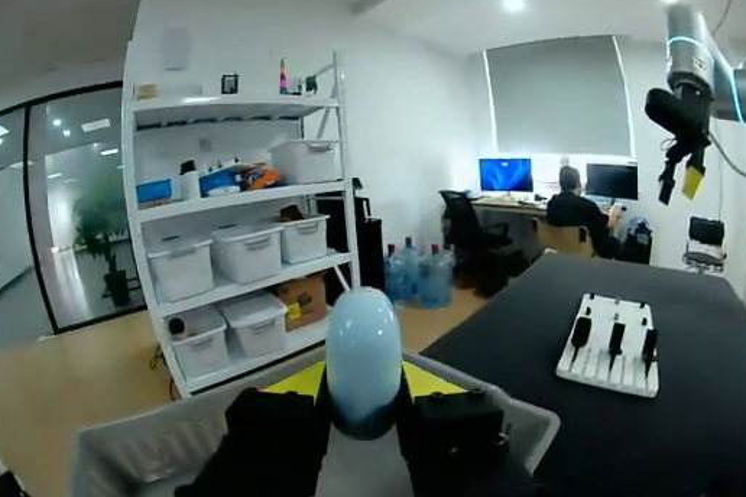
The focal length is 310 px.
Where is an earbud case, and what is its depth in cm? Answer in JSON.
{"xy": [363, 356], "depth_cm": 8.9}
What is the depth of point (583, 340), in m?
0.327
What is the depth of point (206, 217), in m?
1.630
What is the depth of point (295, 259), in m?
1.607
